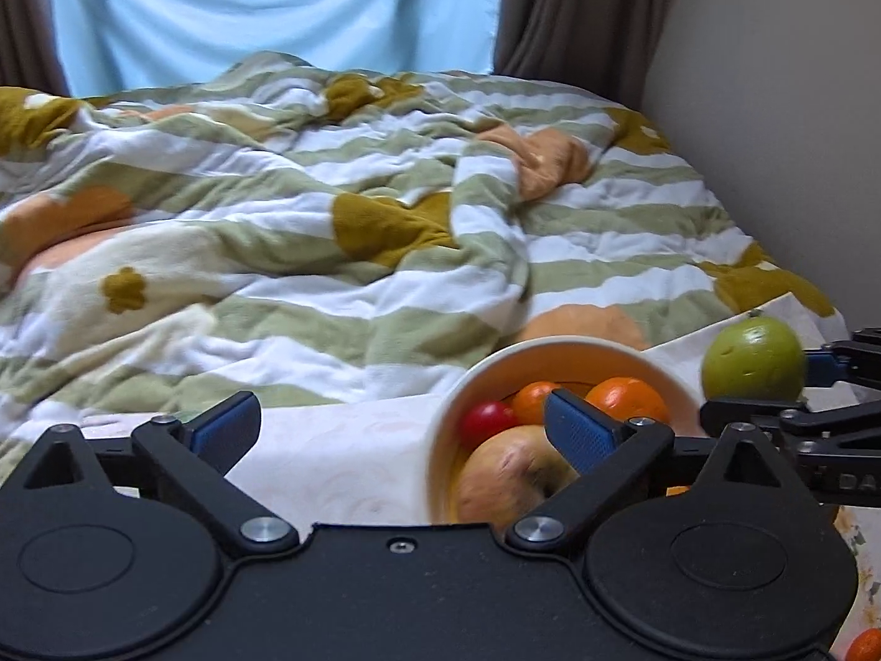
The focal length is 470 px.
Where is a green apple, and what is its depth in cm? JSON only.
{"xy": [755, 360], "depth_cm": 15.7}
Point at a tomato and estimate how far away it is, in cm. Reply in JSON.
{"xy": [486, 419], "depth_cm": 24.1}
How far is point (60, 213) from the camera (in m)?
0.568
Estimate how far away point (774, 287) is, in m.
0.487
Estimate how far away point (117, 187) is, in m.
0.611
